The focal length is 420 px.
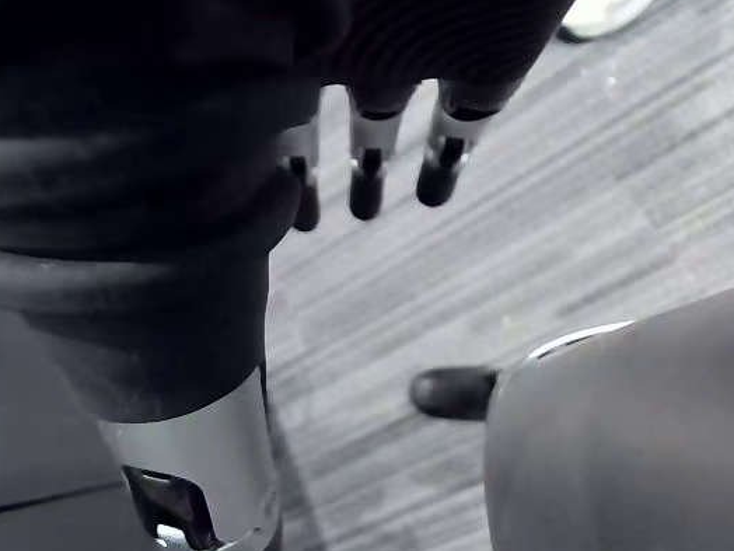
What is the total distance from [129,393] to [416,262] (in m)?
0.532

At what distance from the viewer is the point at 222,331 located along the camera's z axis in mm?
60

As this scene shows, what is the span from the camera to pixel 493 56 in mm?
82

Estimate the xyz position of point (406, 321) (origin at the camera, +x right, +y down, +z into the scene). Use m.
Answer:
(0.054, 0.062, 0.571)

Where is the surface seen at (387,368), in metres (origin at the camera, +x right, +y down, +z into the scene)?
(0.027, 0.125, 0.570)

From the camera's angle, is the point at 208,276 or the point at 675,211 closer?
the point at 208,276

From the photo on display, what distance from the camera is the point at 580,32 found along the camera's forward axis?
54.4cm

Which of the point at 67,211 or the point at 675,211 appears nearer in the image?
the point at 67,211

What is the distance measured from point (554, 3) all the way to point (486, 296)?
0.495 meters

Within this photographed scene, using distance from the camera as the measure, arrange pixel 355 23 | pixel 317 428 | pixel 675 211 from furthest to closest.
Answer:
pixel 317 428 → pixel 675 211 → pixel 355 23

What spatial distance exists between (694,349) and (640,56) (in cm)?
54.0

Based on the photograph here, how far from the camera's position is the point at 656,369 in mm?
150

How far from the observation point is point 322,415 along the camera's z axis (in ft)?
1.926

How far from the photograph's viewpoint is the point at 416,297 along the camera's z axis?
572 mm

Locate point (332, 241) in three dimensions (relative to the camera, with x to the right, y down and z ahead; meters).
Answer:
(-0.051, -0.051, 0.623)

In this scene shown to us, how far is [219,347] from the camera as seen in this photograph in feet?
0.201

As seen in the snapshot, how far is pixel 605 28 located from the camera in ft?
1.763

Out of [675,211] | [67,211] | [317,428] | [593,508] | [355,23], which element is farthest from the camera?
[317,428]

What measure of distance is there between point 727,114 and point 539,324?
31.4 cm

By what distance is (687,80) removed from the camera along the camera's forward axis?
1.694 feet

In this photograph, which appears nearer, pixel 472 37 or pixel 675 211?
pixel 472 37

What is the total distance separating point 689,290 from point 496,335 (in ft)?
0.683

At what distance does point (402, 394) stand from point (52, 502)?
38.7 cm
